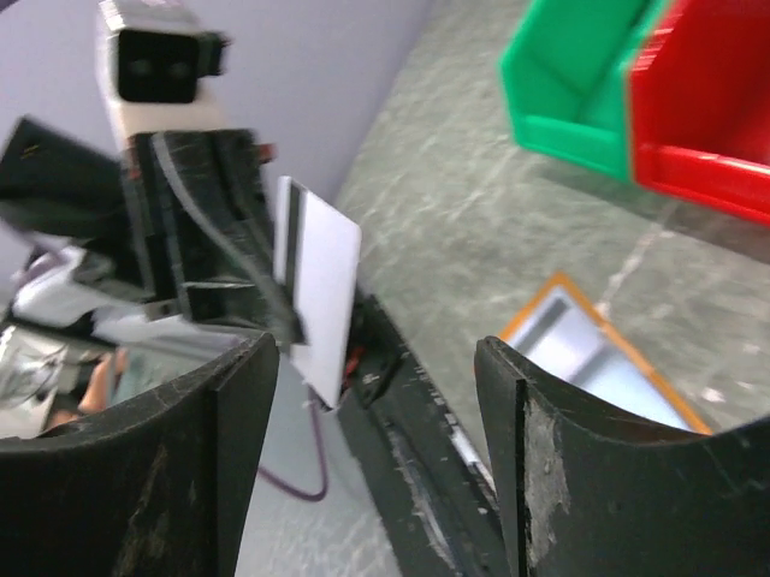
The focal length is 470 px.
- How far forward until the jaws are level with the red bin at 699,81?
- roughly 156 millimeters
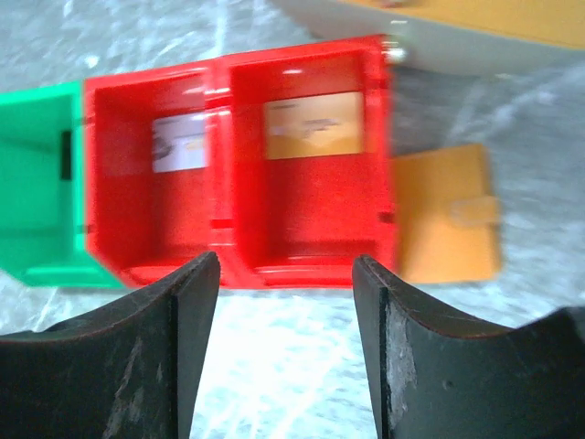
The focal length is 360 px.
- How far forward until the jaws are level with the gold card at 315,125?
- roughly 187 millimeters
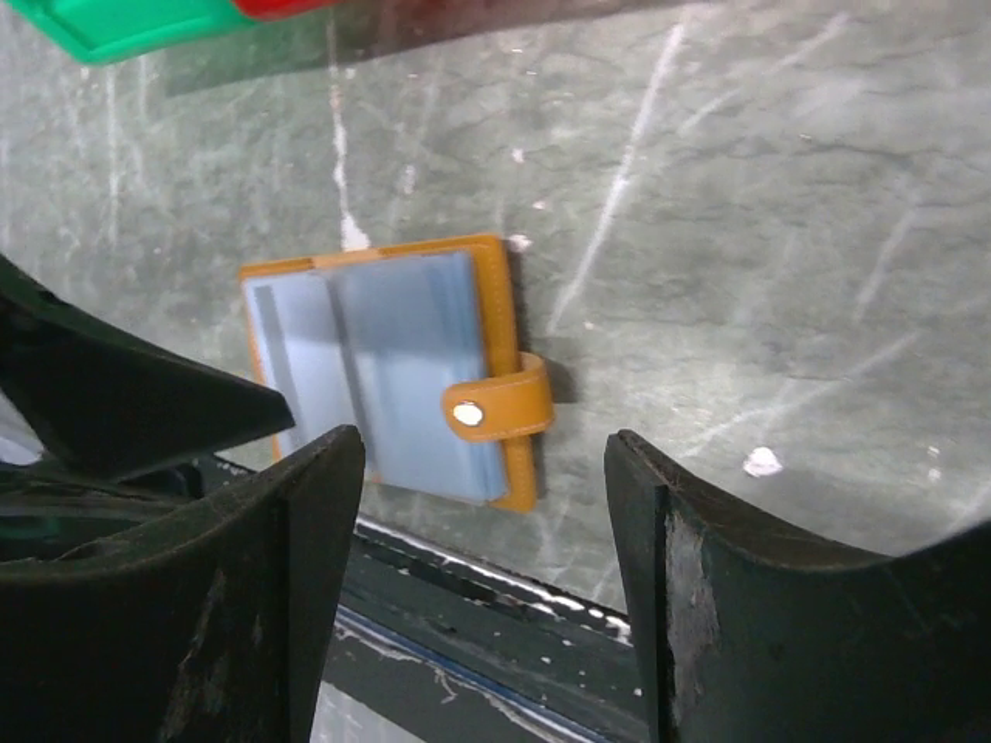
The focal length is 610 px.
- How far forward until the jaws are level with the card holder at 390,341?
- roughly 78 millimeters
